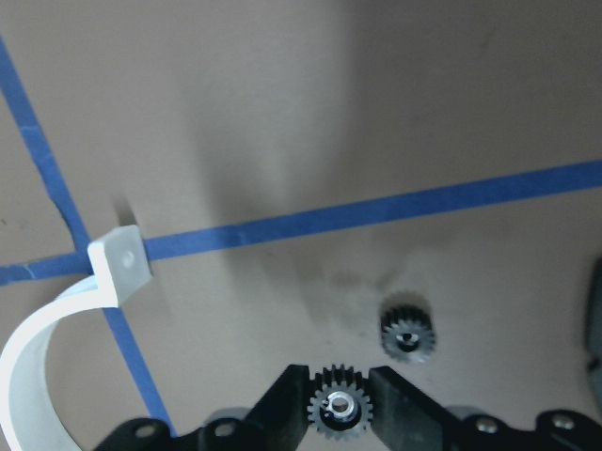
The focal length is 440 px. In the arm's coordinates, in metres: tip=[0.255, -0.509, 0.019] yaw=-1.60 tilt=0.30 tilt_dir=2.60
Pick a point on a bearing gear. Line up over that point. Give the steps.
Bearing gear: pixel (406, 329)
Going straight down, the gripper lands at: (342, 340)
Gap right in the image ≈ 0.026 m
Gap up in the image ≈ 0.009 m
Image right, in the arm's axes = (cos(yaw), sin(yaw)) = (cos(-1.60), sin(-1.60)) = (-0.029, -1.000)
Image up, in the arm's axes = (-sin(yaw), cos(yaw)) = (1.000, -0.029)
Move = gap right × image right + gap up × image up = 0.026 × (-0.029, -1.000) + 0.009 × (1.000, -0.029) = (0.008, -0.026) m
New position = tip + move = (0.255, -0.509) + (0.008, -0.026) = (0.263, -0.535) m
Distance to move = √(0.008² + (-0.026)²) = 0.027 m
Lined up already (within 0.02 m)? 0.027 ≥ 0.02, so no
